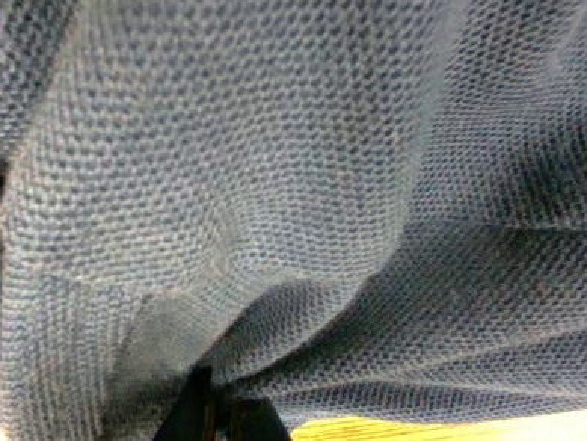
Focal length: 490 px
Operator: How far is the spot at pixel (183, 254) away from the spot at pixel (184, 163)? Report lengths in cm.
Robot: 1.4 cm
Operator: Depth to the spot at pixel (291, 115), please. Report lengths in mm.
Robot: Around 66 mm.
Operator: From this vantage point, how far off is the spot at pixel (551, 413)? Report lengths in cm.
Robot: I'd say 11.4 cm.
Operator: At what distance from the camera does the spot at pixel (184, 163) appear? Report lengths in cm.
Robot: Roughly 6.1 cm.
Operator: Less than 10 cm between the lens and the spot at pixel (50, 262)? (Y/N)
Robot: Y
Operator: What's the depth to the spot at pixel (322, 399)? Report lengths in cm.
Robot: The camera is 10.1 cm from the spot at pixel (322, 399).
